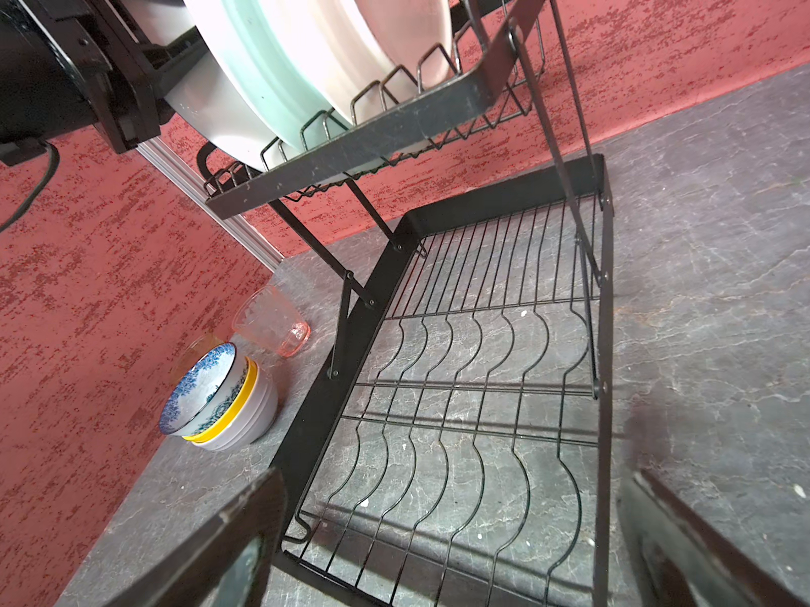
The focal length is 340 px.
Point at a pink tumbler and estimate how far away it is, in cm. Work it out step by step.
Location: (277, 326)
Endpoints: (247, 300), (298, 353)
Span in pixels = sqrt((298 - 247)^2 + (353 - 300)^2) = 74 px
Physical span: about 11.4 cm
Distance = focal length * physical span / span in pixels = 340 * 11.4 / 74 = 52.4 cm
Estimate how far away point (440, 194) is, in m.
0.663
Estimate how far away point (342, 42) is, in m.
0.168
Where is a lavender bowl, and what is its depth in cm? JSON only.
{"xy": [253, 421], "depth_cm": 43.4}
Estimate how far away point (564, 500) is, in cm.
24.7
